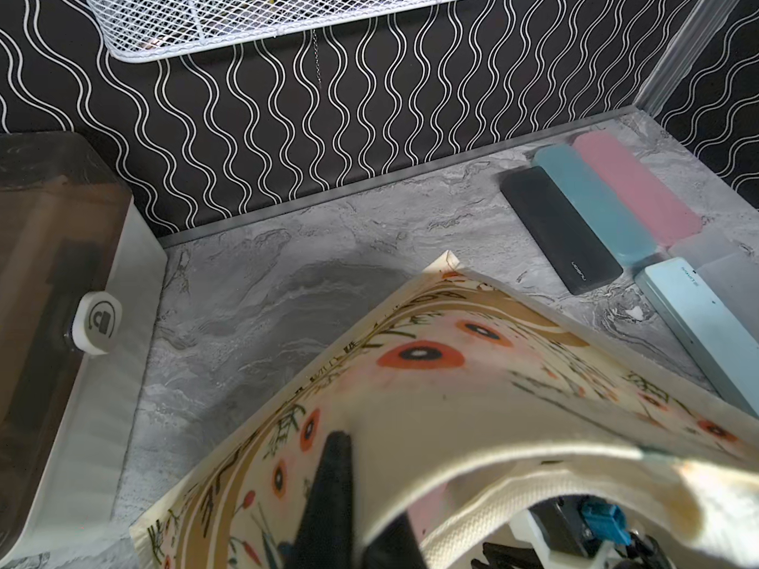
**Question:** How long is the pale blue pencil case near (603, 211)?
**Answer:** ~0.222 metres

